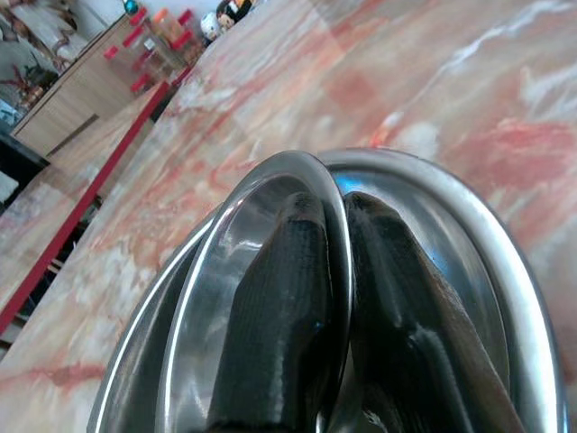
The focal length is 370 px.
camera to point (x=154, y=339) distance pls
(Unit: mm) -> Around 168 mm.
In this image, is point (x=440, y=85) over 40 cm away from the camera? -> No.
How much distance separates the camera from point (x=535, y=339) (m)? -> Around 0.082 m.
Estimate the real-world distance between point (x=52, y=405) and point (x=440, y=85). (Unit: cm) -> Around 36.7 cm.
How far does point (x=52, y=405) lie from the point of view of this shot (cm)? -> Around 28.5 cm.
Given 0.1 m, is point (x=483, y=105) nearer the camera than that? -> No.
